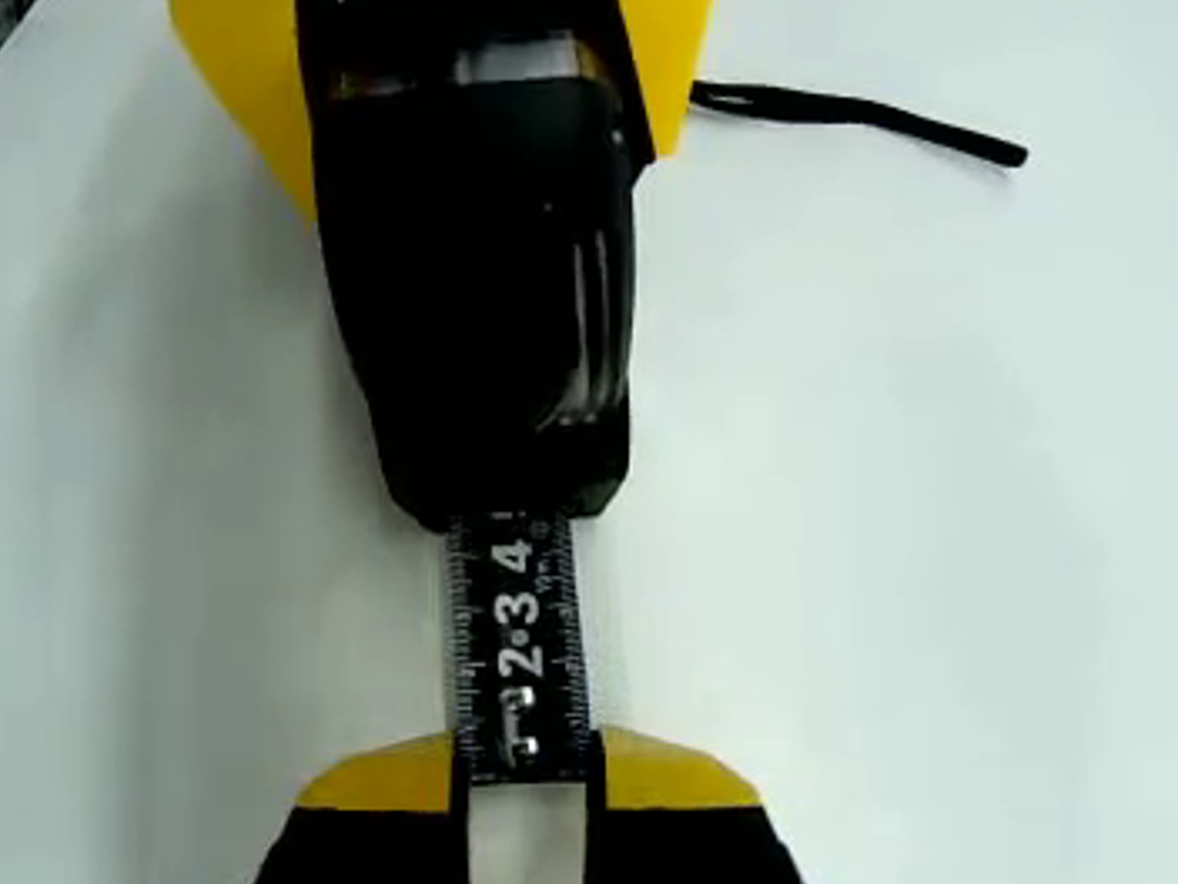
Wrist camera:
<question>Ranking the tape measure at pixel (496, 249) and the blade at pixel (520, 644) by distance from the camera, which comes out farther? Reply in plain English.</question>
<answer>It would be the blade.</answer>
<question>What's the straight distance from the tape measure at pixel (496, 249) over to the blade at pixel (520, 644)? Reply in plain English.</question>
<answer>7.1cm</answer>
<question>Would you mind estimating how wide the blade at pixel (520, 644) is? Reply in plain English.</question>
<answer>It's about 2.3cm across.</answer>
